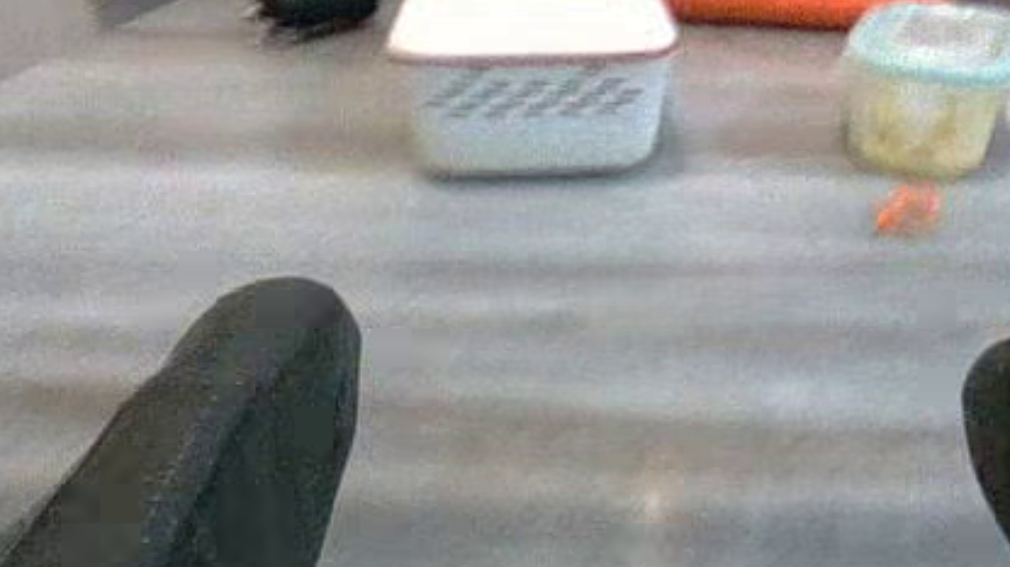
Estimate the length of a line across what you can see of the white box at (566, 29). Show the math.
Actual size: about 10.1 cm
Opposite edges: (390, 29), (677, 29)
Size in pixels = 677 - 390 = 287 px
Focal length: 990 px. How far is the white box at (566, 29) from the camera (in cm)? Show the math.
Distance = focal length * actual size / size in pixels = 990 * 10.1 / 287 = 34.8 cm
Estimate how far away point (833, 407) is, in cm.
24.7
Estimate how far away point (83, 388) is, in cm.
25.6
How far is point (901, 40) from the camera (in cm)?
37.3
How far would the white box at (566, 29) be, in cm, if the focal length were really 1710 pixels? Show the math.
Distance = focal length * actual size / size in pixels = 1710 * 10.1 / 287 = 60.2 cm
